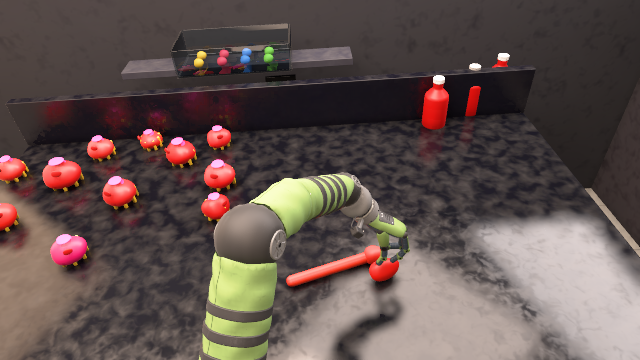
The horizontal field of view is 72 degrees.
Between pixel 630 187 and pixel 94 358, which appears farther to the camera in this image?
pixel 630 187

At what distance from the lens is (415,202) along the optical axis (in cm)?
140.2

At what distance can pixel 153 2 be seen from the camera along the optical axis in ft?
5.90

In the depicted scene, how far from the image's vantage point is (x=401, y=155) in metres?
1.60

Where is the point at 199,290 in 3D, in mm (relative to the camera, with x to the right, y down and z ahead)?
(-320, 293, 1174)

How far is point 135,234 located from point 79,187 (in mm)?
367

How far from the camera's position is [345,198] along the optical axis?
2.949 feet

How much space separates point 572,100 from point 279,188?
2008mm

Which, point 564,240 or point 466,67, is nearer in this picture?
point 564,240

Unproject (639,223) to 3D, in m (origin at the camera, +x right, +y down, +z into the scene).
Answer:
(1.577, 0.215, 2.184)

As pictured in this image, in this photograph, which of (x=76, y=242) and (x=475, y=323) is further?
(x=76, y=242)

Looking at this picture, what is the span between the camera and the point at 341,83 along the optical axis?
1668 mm

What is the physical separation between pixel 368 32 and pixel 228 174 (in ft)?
3.03

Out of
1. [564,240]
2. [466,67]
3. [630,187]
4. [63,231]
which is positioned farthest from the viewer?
[630,187]

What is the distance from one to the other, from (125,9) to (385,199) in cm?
131.8

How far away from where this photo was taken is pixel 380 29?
191.2cm

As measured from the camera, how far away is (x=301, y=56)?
1.79 m

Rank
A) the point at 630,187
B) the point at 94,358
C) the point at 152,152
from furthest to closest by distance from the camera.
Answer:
the point at 630,187, the point at 152,152, the point at 94,358

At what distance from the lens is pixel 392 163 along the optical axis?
1.57 m

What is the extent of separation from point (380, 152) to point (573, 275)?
28.80 inches

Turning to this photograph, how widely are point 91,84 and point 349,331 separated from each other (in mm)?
1659

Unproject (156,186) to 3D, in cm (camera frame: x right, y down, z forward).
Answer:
(-56.5, 2.2, 152.9)

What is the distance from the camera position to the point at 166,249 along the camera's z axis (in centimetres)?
129.5
